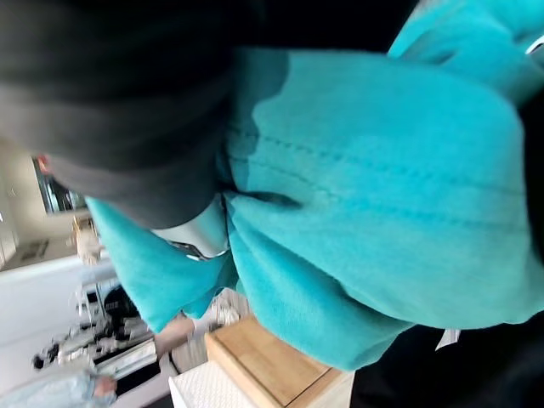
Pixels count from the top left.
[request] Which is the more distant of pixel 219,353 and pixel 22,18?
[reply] Pixel 219,353, I'd say.
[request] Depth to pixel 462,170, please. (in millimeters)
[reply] The depth is 60 millimetres.
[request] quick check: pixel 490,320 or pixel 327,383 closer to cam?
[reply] Pixel 490,320 is nearer.
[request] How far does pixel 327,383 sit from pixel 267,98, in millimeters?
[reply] approx 818 millimetres
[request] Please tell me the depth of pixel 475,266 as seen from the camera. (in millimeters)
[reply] Approximately 70 millimetres.
